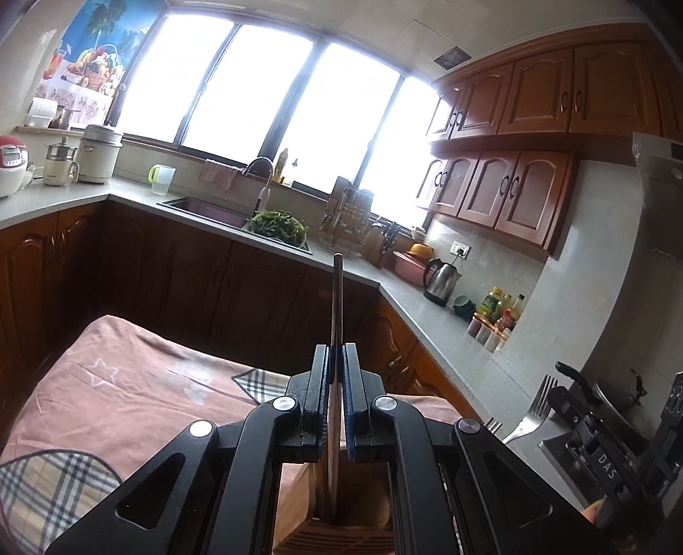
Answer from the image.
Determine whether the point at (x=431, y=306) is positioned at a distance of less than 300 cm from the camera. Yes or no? yes
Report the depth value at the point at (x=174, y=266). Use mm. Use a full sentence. The z-distance from the camera to the point at (x=174, y=266) is 1077 mm.
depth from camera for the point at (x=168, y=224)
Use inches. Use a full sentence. The camera sees the point at (x=168, y=224) at a depth of 39.7 in.
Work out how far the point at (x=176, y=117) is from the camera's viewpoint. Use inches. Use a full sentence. The z-distance from the camera to the point at (x=176, y=117) is 55.8 in.
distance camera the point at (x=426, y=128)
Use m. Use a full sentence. The point at (x=426, y=128) lies at roughly 1.639 m from the camera.
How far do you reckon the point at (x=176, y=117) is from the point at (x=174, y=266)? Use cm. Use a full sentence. Going straight from the point at (x=176, y=117) to the point at (x=174, y=266) covers 121.5 cm.
